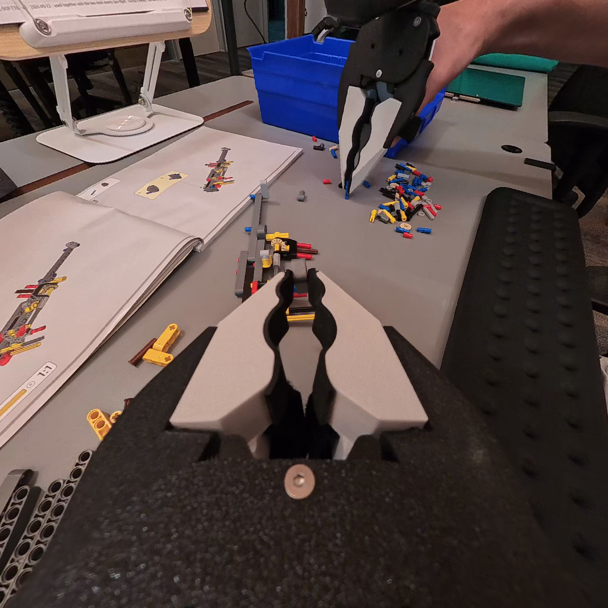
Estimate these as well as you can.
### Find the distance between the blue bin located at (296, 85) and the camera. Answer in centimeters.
40.7 centimeters

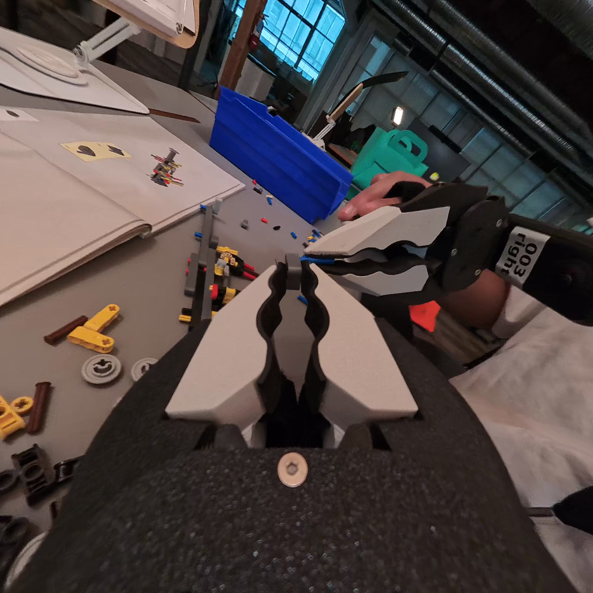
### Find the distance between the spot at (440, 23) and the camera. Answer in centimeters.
387.7 centimeters

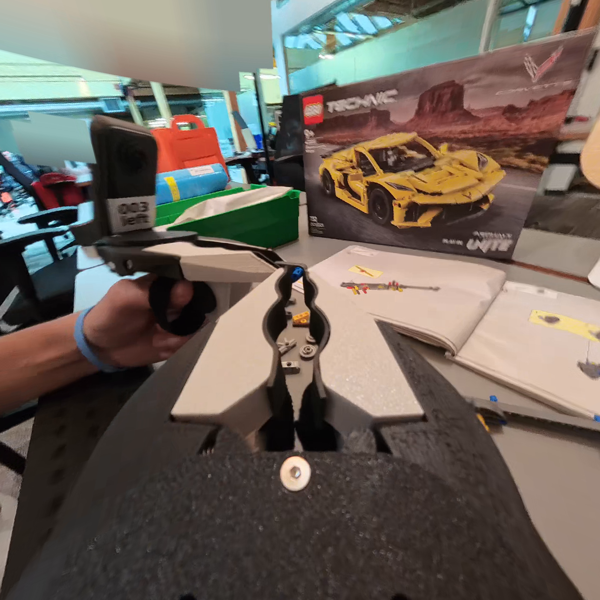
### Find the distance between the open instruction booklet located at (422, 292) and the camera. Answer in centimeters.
34.3 centimeters

